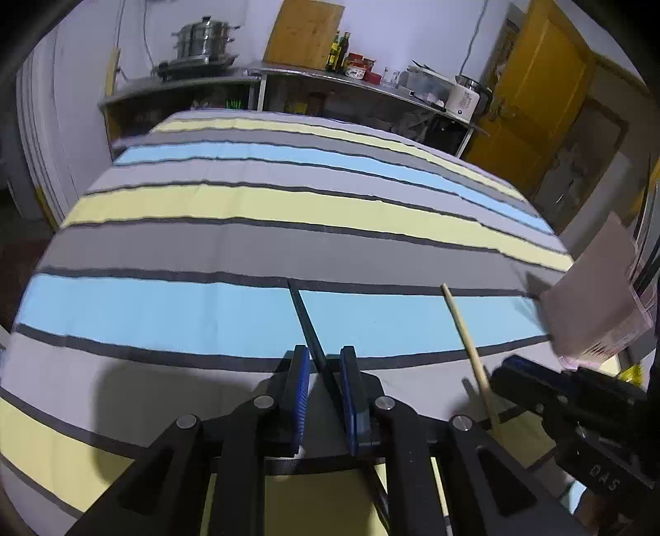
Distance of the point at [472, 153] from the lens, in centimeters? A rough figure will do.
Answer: 113 cm.
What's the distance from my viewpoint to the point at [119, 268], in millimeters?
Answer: 127 mm.
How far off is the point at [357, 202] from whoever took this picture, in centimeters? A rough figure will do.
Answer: 22 cm.
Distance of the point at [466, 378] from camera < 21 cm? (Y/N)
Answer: Y.
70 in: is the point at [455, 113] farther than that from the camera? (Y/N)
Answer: N.
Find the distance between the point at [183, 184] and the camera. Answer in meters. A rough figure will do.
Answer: 0.19 m.
